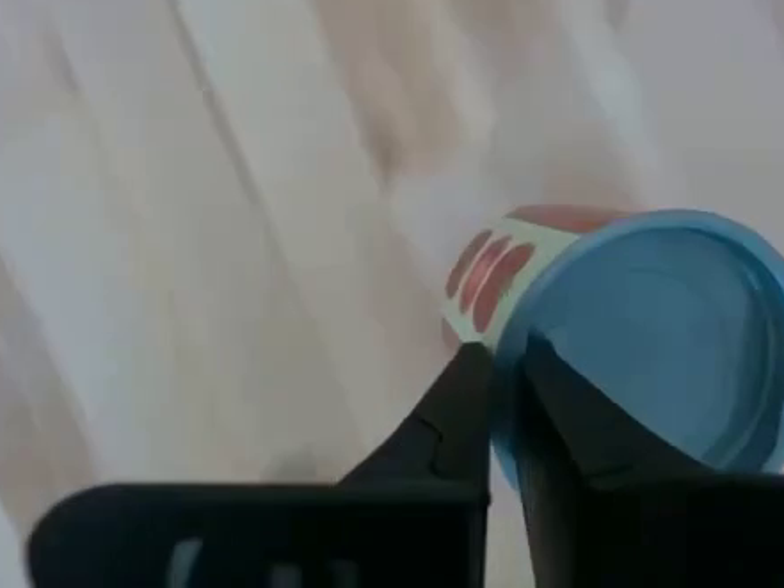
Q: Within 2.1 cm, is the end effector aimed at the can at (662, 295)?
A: Nope
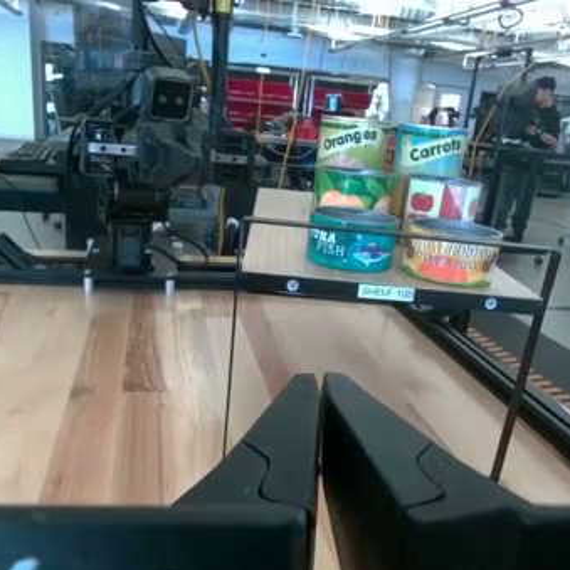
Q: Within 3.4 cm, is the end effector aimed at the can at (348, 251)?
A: Nope
